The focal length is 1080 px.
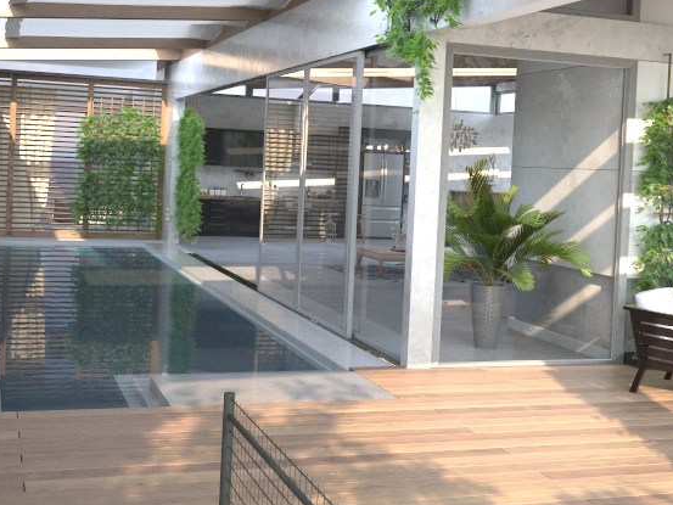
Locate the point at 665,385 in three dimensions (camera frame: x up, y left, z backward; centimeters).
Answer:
(-105, -260, -848)

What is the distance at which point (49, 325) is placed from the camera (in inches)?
425

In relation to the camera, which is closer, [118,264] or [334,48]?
[334,48]

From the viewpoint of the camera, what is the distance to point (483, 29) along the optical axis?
8699mm

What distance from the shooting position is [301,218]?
11879 mm

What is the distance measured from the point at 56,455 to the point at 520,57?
4.99 metres

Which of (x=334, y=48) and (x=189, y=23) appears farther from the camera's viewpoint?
(x=189, y=23)

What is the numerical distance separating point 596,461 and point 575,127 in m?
3.75

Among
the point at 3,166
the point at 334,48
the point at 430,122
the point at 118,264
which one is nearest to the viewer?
the point at 430,122

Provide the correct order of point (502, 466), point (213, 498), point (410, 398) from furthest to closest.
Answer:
point (410, 398) > point (502, 466) > point (213, 498)

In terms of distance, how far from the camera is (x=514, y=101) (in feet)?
29.2

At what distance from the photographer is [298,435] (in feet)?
21.4

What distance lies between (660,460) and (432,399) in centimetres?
185

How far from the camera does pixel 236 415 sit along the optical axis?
6952 millimetres

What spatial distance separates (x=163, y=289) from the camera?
14092 millimetres

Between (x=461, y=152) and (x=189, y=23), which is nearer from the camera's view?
(x=461, y=152)

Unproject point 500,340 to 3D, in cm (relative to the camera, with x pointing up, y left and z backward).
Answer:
(-73, -138, -905)

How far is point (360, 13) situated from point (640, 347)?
162 inches

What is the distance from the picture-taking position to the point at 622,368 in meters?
9.15

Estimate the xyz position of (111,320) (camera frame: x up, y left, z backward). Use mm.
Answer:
(-689, 2297, -11255)

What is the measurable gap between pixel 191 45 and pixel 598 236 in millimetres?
10129

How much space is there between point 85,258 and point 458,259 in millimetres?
10151

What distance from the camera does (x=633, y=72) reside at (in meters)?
9.17
